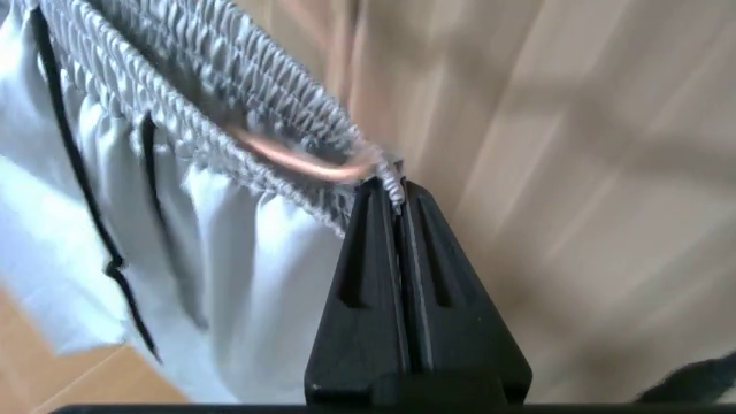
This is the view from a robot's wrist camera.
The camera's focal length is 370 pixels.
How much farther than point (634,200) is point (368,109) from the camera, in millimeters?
approx. 162 mm
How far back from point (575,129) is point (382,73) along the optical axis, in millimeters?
approx. 100 mm
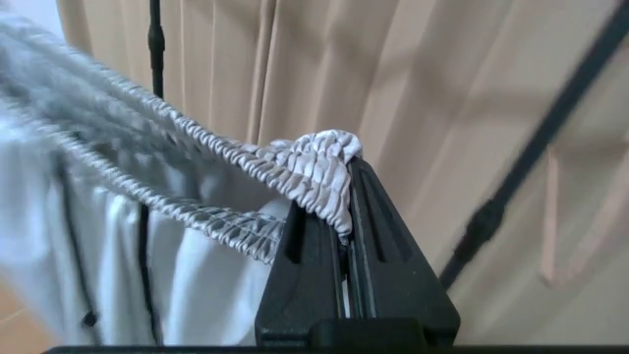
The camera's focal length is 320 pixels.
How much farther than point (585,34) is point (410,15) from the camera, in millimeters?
approx. 119 mm
